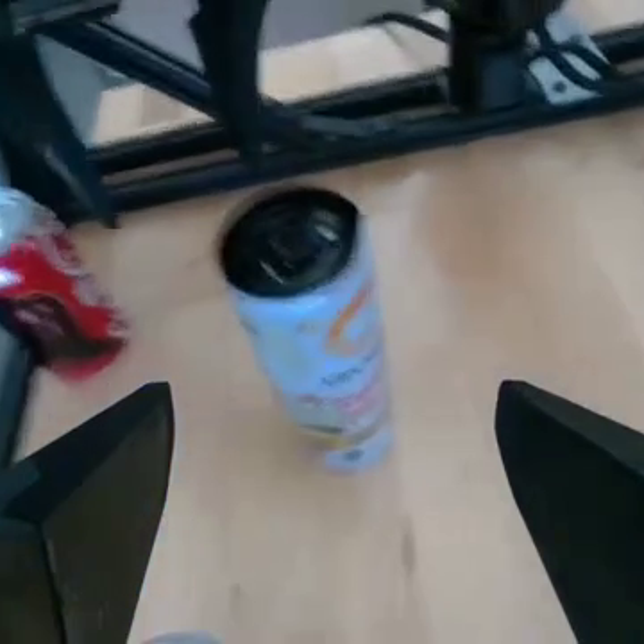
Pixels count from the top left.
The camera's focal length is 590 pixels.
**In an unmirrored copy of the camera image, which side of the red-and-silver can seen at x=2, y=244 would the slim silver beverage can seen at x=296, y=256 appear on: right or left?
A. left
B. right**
B. right

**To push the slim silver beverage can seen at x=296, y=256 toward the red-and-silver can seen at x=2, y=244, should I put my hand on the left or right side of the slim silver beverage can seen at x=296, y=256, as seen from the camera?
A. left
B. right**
B. right

